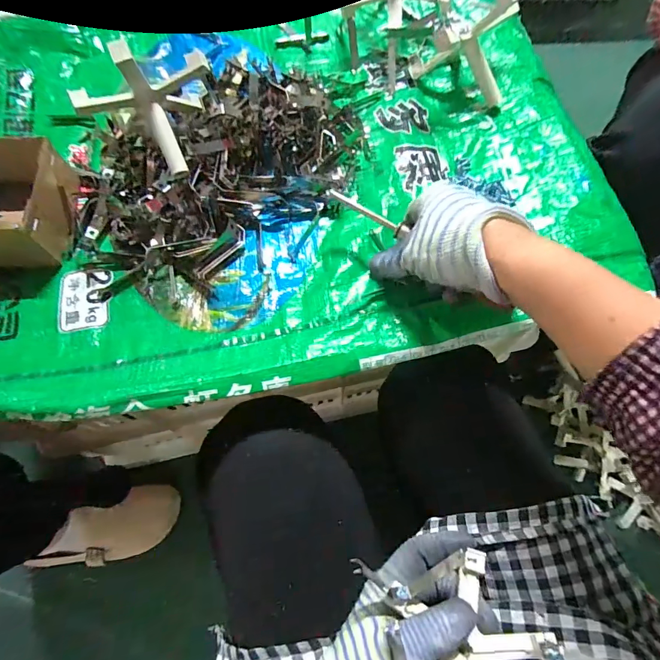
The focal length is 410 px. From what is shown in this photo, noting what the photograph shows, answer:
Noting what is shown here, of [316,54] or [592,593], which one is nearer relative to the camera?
[592,593]

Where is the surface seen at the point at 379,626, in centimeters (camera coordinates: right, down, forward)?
(3.2, 18.9, 26.3)

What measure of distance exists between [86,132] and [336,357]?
1.170 ft

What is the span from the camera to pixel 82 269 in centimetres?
36.2

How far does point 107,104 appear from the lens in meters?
0.33

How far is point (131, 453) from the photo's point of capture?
0.62m

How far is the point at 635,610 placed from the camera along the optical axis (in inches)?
12.28

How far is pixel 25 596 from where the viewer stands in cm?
59.2

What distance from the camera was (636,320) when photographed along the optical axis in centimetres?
21.7

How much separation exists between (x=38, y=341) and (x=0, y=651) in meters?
0.52

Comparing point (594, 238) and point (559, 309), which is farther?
point (594, 238)

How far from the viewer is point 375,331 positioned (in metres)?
0.33

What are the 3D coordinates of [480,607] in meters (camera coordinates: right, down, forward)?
(0.101, 0.187, 0.277)

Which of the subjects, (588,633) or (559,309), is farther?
(588,633)

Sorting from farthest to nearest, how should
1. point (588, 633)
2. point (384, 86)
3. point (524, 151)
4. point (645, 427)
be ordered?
point (384, 86), point (524, 151), point (588, 633), point (645, 427)

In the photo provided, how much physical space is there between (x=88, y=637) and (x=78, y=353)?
48.3 centimetres

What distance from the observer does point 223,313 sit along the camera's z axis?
347 millimetres

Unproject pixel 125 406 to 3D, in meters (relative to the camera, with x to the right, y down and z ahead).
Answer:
(-0.147, 0.055, 0.296)

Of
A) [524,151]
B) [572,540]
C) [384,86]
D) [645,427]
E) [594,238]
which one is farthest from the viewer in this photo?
[384,86]

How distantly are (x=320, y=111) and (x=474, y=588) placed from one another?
41.0 centimetres

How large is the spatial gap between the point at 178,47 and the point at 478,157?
14.15 inches

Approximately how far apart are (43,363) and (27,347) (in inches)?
0.96

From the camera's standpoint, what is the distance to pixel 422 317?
339 mm
